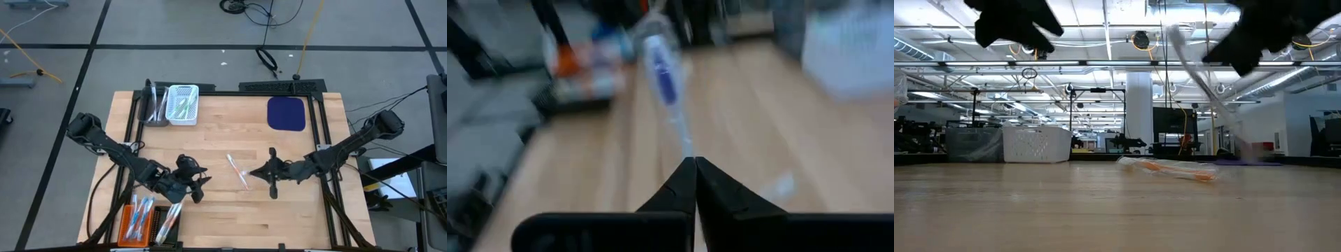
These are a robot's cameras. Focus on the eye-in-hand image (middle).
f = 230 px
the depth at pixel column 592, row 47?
about 20.9 inches
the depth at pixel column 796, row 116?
about 14.4 inches
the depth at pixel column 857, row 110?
about 14.2 inches
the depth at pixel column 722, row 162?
about 12.4 inches
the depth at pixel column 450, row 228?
about 9.9 inches
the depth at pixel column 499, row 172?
about 13.7 inches
